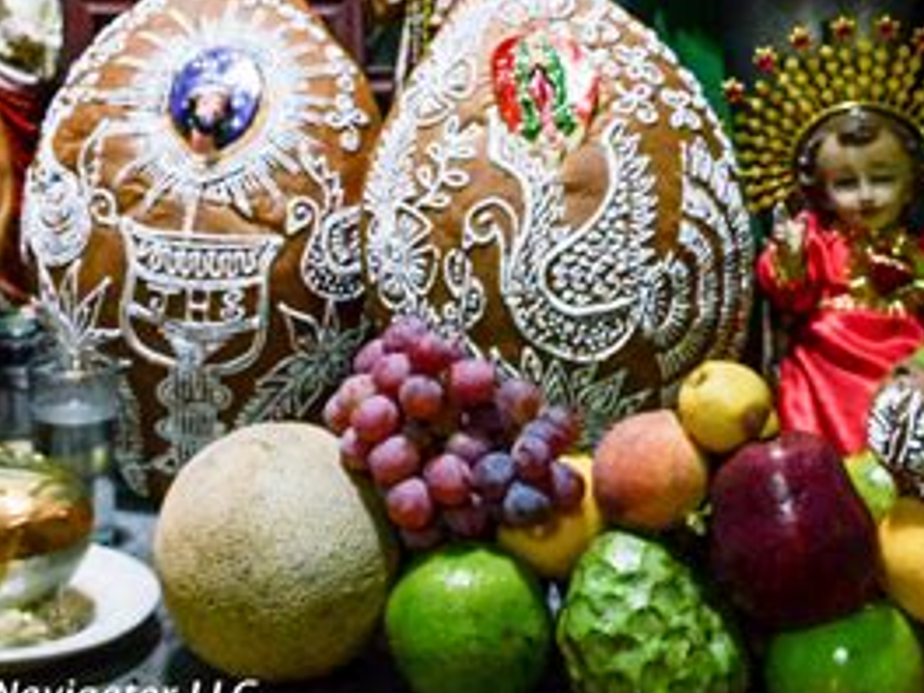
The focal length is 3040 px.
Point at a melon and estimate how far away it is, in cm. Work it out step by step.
Location: (274, 554)
Edge pixels: (246, 428), (302, 677)
Size in pixels = √((302 − 246)² + (677 − 428)²) = 255 px
Physical size ≈ 13.5 cm
Depth = focal length × physical size ÷ size in pixels = 3040 × 13.5 ÷ 255 = 160.9 cm
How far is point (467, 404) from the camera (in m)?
1.627
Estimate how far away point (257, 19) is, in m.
1.857
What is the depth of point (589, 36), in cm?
177.5
